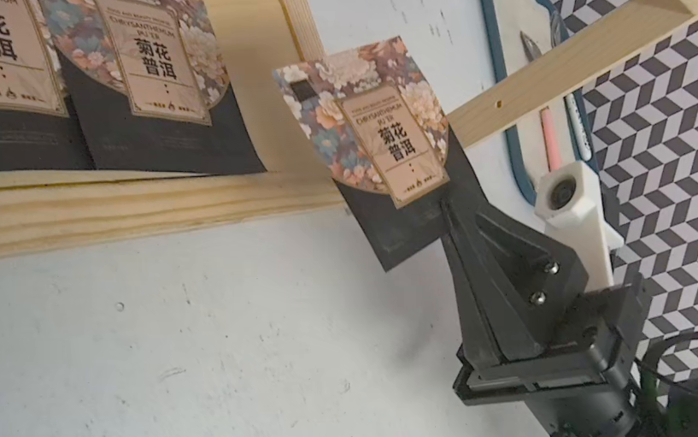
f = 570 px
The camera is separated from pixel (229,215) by 28 cm.
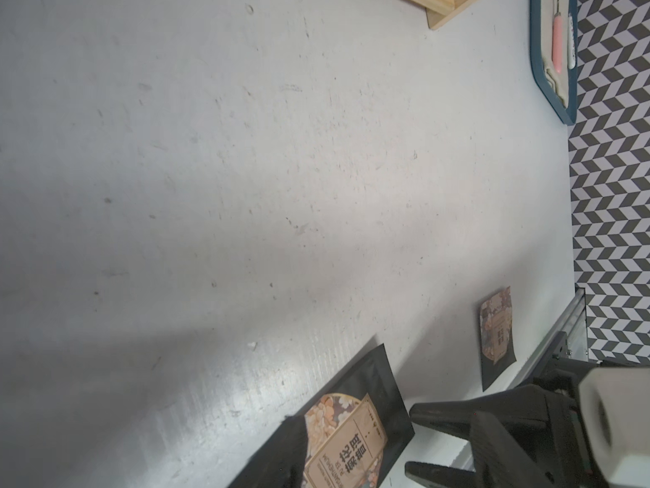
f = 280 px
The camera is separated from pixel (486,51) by 29 cm.
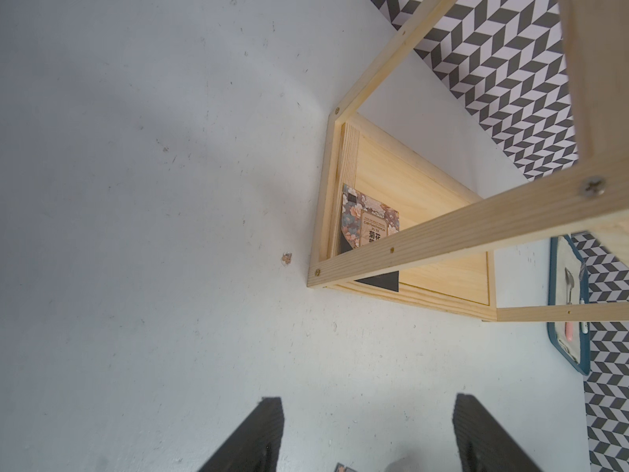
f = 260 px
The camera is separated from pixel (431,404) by 29 cm.
